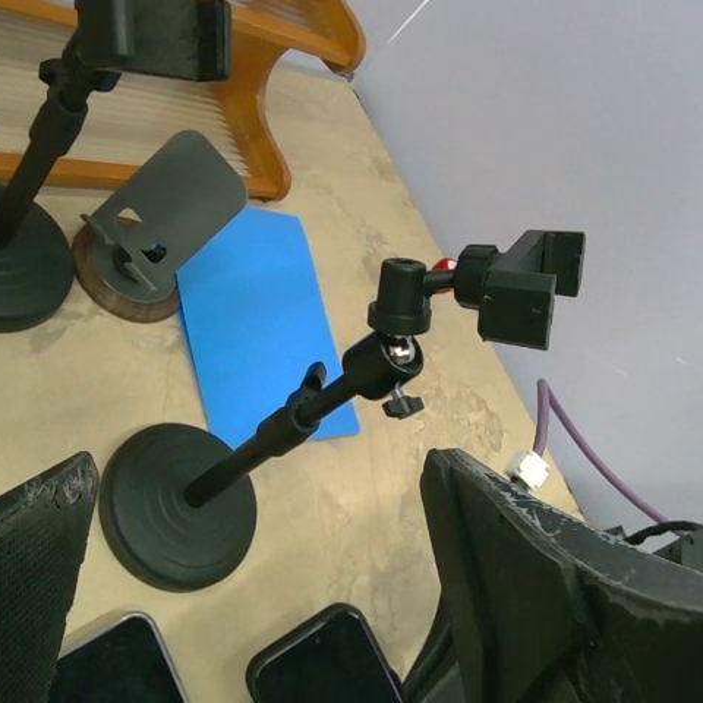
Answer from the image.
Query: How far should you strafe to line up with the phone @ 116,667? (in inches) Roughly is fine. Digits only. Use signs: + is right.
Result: -4
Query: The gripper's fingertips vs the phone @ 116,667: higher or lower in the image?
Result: higher
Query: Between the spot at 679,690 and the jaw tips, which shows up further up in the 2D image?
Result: the jaw tips
